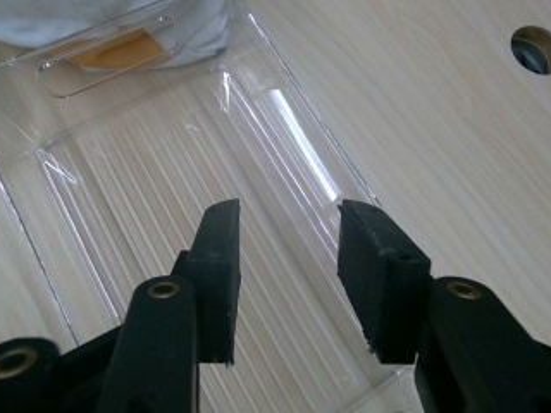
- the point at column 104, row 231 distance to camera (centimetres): 24.2
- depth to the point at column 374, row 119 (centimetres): 29.2
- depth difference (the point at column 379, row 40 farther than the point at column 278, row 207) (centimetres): 4.9
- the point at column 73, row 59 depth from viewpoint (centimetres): 25.5
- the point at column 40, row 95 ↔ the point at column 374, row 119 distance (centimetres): 24.8
